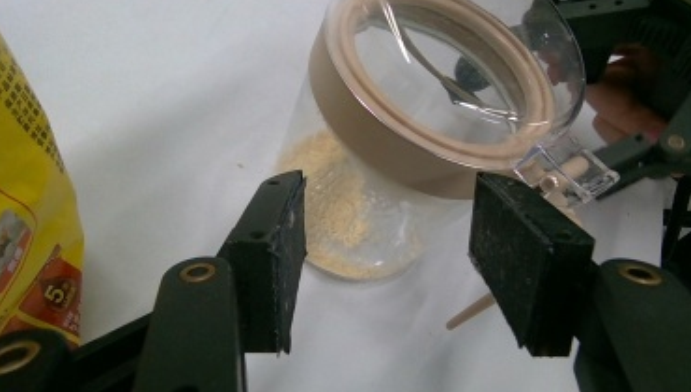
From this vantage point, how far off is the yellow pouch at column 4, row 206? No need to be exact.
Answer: 9 cm.
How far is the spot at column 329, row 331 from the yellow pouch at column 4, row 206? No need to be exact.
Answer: 12 cm.
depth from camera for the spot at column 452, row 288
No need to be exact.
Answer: 20 cm.
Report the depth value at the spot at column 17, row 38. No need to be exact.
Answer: 19 cm.
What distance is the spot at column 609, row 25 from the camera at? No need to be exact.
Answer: 18 cm.
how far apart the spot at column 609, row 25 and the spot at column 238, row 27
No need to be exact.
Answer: 19 cm.
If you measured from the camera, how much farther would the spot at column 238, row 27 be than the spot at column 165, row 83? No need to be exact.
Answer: 4 cm.
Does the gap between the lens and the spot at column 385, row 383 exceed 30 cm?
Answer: No.
